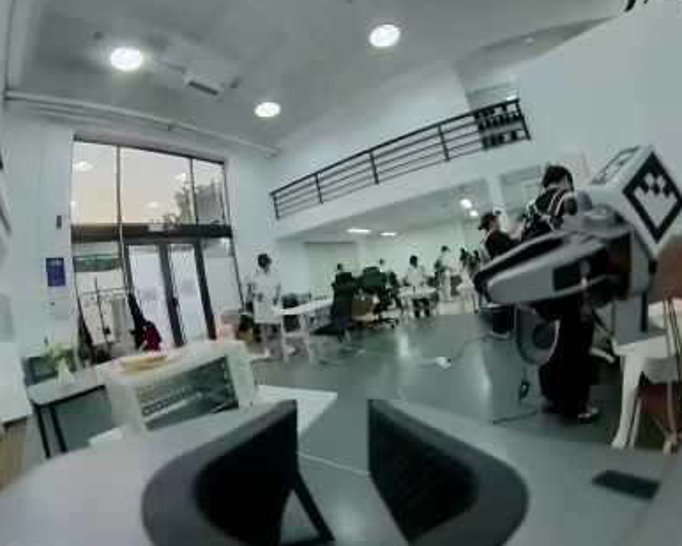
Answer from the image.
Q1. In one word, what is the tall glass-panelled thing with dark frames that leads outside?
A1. Door

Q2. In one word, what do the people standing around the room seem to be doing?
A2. Working

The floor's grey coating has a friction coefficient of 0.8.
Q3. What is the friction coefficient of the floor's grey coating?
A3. It is 0.8.

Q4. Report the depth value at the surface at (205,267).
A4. 5.38 m

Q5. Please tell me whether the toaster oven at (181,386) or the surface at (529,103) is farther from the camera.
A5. The surface at (529,103)

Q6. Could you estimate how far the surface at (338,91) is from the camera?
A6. 5.15 m

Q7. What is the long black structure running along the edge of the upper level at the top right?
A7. It is a metal railing.

